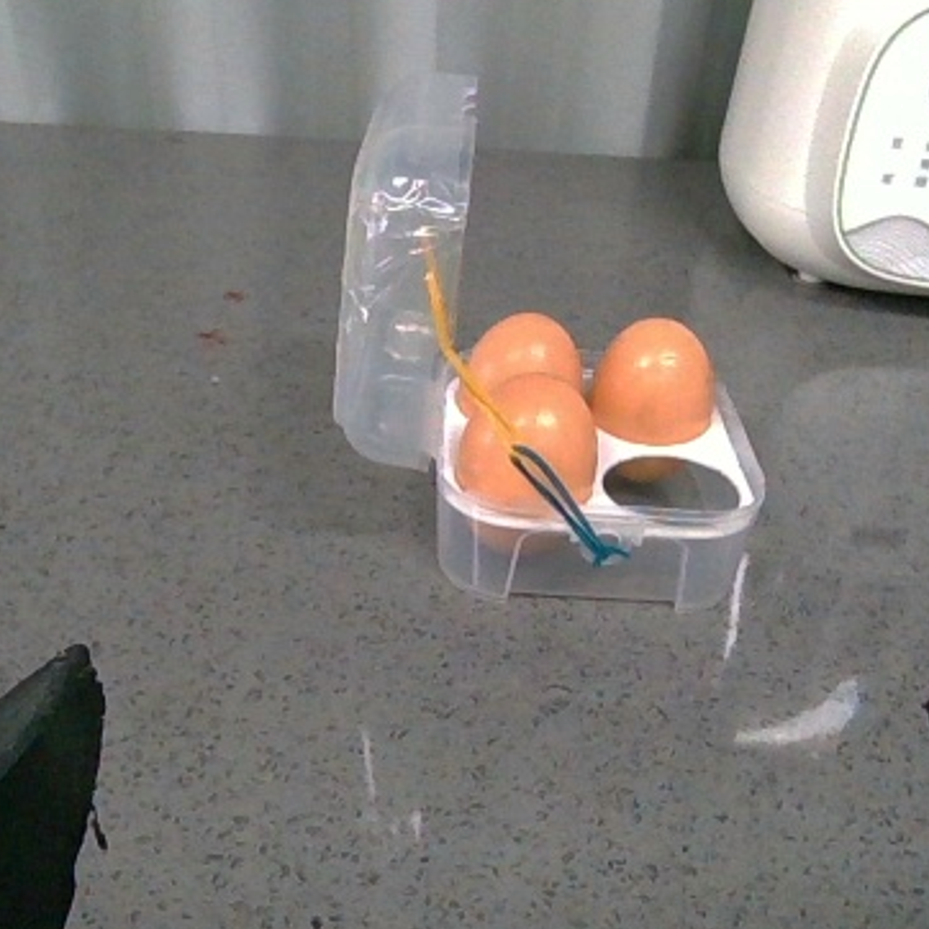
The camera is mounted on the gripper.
**Question:** To center the gripper on the box at pixel (596, 529), go left or right?
**Answer:** right

**Question:** how far in front of the tool tip is the box at pixel (596, 529), along the approach
Measure in meters. Leave out the unit.
**Answer:** 0.167

